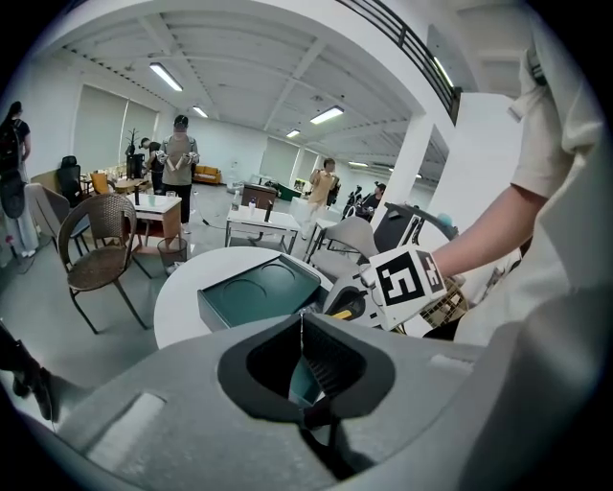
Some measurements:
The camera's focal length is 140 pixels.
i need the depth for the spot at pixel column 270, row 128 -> Maybe 4.74 m.
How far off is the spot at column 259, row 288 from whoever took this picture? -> The depth is 0.29 m.
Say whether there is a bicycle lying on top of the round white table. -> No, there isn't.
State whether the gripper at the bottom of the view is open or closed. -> The gripper's dark jaws look open, with a gap between them.
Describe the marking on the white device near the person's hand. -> It has a black-and-white square marker pattern, like a fiducial tag.
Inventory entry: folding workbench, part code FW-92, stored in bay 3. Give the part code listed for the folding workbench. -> The part code for the folding workbench is FW-92.
